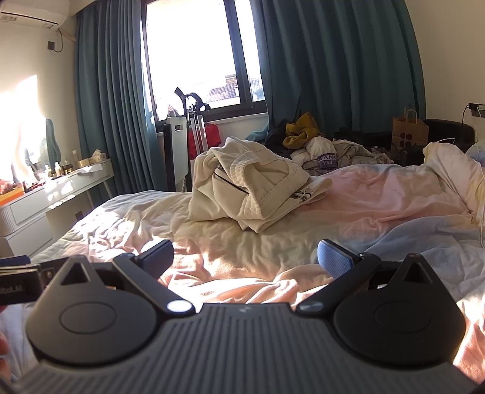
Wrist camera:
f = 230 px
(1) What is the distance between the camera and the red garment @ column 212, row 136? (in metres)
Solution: 1.640
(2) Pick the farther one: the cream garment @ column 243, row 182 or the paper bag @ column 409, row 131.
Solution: paper bag
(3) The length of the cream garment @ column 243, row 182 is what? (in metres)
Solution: 0.346
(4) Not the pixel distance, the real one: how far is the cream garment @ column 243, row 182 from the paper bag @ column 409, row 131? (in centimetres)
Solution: 145.2
